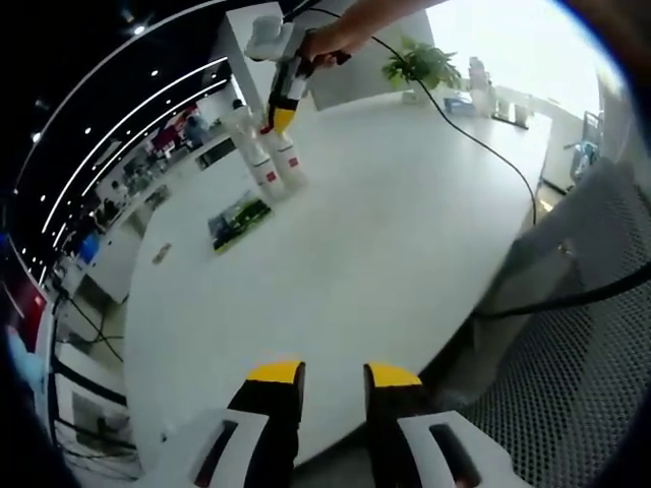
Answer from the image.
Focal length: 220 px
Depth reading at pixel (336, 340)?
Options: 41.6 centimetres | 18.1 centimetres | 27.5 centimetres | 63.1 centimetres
18.1 centimetres
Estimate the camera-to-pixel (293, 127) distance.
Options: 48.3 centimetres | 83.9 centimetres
83.9 centimetres
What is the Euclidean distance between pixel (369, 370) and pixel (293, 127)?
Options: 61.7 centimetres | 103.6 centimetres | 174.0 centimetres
103.6 centimetres
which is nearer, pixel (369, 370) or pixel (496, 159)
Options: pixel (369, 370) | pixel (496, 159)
pixel (369, 370)
